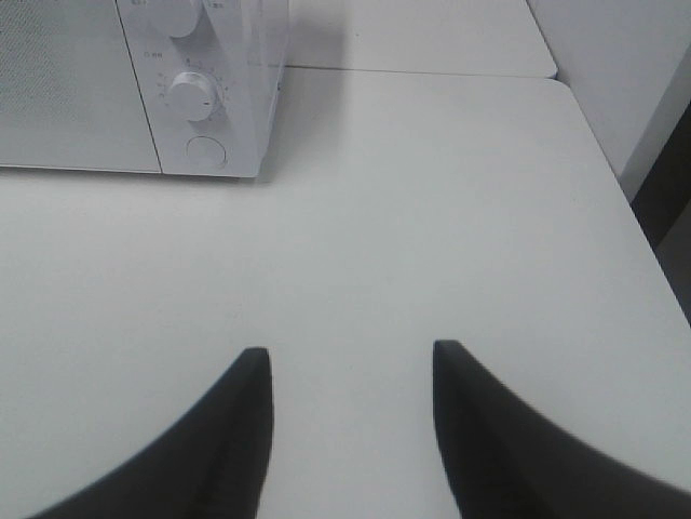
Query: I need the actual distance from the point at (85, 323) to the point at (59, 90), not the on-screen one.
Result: The distance is about 198 mm.
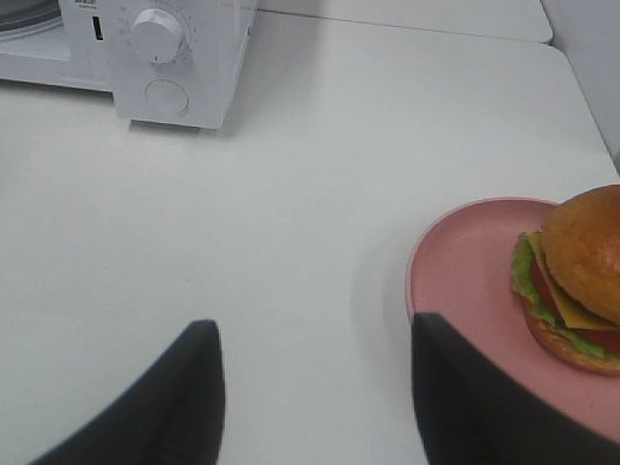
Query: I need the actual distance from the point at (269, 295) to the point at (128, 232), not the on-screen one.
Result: The distance is about 121 mm.
